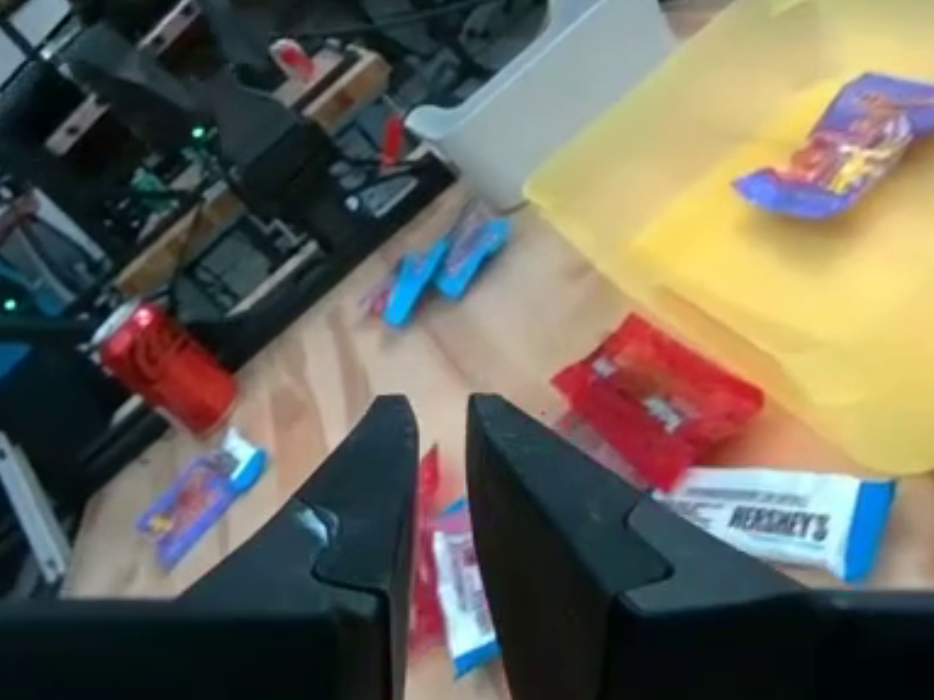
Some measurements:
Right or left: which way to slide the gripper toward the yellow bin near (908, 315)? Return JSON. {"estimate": "right"}
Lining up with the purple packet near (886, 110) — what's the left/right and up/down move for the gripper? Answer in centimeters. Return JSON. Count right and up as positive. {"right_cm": 21.6, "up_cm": 1.2}
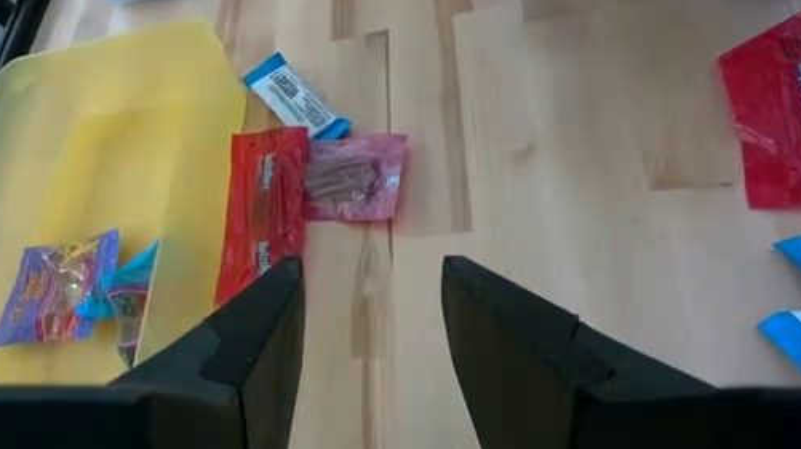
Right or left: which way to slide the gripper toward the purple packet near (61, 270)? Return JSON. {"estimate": "left"}
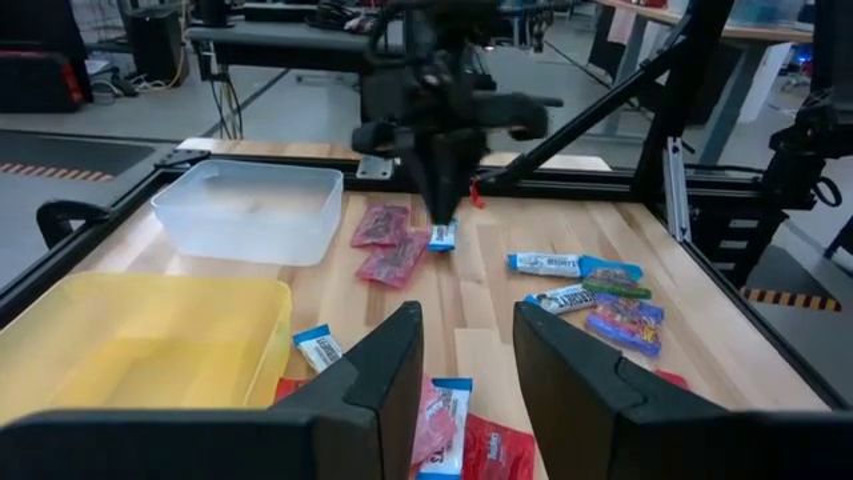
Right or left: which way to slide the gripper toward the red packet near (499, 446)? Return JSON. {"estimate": "right"}
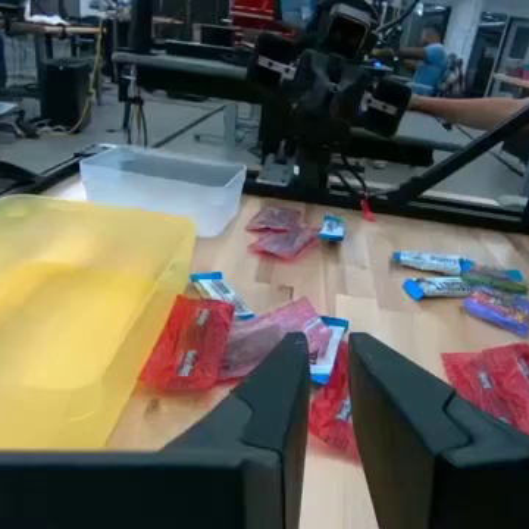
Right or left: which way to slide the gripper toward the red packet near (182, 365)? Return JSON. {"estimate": "left"}
